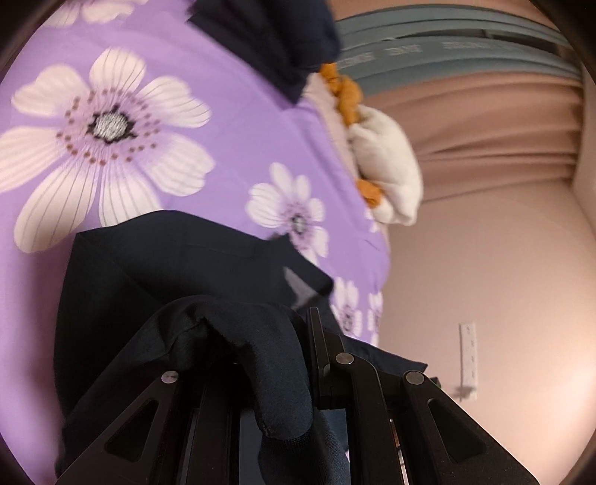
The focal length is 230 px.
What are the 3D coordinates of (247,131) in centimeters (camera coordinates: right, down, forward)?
(-7.6, -18.8, 30.4)

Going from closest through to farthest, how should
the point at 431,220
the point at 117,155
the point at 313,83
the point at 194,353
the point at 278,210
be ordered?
the point at 194,353 < the point at 117,155 < the point at 278,210 < the point at 313,83 < the point at 431,220

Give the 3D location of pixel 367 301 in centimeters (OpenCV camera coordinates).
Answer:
(22.9, 15.0, 72.5)

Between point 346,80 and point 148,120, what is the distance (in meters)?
0.769

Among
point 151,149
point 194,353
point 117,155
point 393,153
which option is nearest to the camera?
point 194,353

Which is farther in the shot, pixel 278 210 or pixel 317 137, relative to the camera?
pixel 317 137

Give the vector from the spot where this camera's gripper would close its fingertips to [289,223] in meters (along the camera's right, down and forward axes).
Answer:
(-0.014, -0.088, 0.241)

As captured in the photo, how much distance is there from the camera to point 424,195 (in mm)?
1363

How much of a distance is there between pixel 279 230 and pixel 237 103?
0.690 feet

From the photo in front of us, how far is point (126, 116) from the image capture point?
0.453ft

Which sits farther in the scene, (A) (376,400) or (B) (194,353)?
(B) (194,353)

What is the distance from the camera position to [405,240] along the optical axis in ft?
4.440

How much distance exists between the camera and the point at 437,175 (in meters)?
1.208

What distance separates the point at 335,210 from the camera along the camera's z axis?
0.585 meters

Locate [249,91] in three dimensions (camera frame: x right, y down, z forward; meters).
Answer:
(-0.083, -0.284, 0.316)

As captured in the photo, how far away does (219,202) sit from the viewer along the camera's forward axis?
0.244 meters

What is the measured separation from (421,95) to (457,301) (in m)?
1.094

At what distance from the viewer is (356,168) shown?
26.89 inches

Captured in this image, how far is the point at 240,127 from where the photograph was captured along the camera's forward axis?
28.8 cm

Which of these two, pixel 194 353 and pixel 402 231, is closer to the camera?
pixel 194 353

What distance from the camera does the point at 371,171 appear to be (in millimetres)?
687

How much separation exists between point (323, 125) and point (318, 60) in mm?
160

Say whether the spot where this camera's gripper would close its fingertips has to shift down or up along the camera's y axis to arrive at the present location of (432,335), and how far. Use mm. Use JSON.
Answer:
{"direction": "down", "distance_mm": 371}

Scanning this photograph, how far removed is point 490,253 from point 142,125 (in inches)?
60.44

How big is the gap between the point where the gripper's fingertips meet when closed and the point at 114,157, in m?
0.192

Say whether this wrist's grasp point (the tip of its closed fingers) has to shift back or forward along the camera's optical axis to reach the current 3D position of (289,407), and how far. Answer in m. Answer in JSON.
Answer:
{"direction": "back", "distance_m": 0.070}

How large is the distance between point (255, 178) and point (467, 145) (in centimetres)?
136.7
